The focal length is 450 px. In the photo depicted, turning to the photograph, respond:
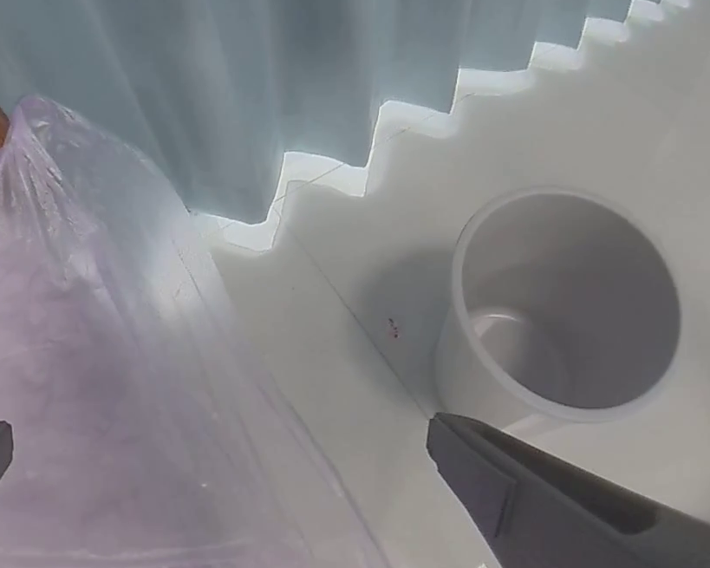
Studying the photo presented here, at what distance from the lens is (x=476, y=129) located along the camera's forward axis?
823 mm

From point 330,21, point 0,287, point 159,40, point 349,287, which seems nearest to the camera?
point 0,287

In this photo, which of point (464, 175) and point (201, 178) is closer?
point (201, 178)

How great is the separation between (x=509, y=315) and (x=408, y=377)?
16.2cm

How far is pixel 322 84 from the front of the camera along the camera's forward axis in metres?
0.60

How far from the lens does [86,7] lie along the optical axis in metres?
0.34

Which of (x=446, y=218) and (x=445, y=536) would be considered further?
(x=446, y=218)

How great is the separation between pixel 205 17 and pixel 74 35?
0.14 meters

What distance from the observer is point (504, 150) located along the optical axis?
0.80 metres

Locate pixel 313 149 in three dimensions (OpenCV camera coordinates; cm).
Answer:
(-6.3, -22.0, 72.3)

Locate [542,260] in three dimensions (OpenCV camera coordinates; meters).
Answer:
(0.223, -0.022, 0.543)

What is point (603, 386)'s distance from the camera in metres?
0.47

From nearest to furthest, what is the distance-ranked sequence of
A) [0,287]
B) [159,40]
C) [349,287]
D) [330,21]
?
[0,287]
[159,40]
[330,21]
[349,287]

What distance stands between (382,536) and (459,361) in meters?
0.24

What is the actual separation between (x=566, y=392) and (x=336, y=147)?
1.565ft

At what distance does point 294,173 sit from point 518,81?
0.51m

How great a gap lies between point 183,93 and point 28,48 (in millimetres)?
192

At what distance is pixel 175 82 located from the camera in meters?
0.44

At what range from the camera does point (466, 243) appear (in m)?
0.42

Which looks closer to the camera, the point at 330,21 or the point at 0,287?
the point at 0,287

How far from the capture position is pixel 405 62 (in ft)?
2.36

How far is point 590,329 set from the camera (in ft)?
1.74

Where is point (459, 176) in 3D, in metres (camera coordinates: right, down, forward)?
(0.183, -0.177, 0.773)
